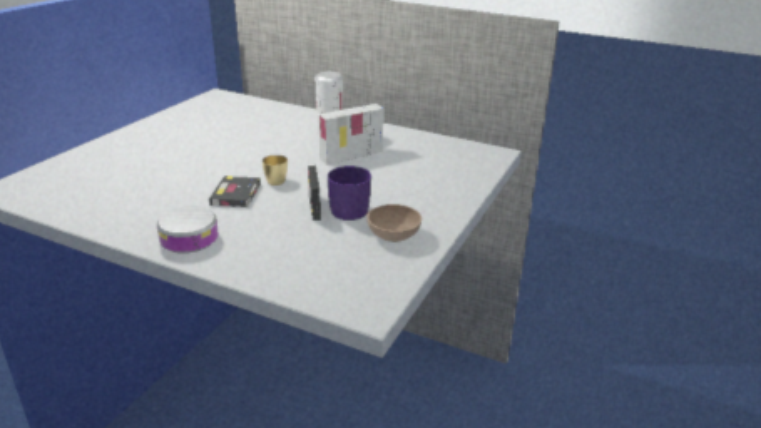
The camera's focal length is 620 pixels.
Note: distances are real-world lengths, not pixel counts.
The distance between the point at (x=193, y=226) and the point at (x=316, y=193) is 18.9 cm.
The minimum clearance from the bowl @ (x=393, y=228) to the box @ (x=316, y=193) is 7.9 cm.
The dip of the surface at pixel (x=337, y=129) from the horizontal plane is 90°.
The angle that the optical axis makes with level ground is 30°.
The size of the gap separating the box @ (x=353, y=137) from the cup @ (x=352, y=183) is 14.5 cm.
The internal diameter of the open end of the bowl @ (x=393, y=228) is 7.7 cm.
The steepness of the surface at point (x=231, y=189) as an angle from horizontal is 0°.
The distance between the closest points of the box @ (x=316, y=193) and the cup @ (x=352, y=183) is 1.3 cm.
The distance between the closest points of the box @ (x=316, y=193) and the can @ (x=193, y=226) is 14.4 cm.
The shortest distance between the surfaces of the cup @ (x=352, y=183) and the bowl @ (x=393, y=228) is 2.3 cm.
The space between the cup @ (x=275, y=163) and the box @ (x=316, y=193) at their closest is 5.7 cm.
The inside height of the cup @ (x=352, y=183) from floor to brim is 6.1 cm.
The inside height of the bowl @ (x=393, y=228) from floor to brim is 2.6 cm.
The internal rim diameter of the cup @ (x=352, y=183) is 6.8 cm.
